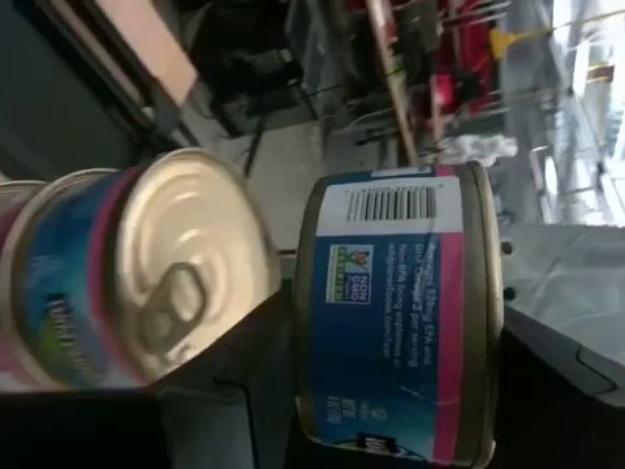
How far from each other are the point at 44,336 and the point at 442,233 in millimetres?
120

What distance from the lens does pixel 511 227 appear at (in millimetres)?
1085

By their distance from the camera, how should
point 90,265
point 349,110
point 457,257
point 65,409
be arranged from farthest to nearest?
point 349,110 → point 90,265 → point 457,257 → point 65,409

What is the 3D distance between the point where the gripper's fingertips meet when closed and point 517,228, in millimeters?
1100

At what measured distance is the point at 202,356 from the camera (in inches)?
2.78

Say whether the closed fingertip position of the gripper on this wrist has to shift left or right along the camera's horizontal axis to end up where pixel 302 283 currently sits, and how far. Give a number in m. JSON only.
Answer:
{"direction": "left", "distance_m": 0.022}

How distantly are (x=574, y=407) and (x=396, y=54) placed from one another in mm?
3185

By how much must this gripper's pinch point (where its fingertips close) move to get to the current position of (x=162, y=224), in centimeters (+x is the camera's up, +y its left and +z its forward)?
(2.2, 6.3, 2.0)

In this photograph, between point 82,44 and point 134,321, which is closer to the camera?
point 134,321

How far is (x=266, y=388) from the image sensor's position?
0.229 ft

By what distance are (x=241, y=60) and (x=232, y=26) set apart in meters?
0.214

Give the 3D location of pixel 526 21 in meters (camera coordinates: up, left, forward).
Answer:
(1.992, -2.002, 3.790)

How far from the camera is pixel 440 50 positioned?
3.749 metres

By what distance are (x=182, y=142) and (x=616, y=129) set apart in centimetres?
427.0

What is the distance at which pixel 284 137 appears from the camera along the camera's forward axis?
2.768 metres

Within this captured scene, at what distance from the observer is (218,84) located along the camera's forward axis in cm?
205.8

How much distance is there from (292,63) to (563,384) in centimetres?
205.2

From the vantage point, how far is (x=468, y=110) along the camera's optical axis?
4.109 metres

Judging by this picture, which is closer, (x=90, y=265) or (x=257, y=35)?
(x=90, y=265)

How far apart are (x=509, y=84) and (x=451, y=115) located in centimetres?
104.9

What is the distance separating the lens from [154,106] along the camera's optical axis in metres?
0.553

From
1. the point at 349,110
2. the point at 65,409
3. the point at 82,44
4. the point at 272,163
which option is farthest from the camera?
the point at 349,110

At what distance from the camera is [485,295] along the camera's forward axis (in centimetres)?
7.9

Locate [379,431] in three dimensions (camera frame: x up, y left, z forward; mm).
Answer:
(-41, -14, 86)

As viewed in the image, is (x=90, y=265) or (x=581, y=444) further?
(x=90, y=265)

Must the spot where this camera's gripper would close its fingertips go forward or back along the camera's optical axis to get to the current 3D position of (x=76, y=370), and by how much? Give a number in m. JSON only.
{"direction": "forward", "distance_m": 0.026}

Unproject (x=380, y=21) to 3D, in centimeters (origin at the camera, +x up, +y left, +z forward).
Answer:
(136.9, -44.3, 269.5)
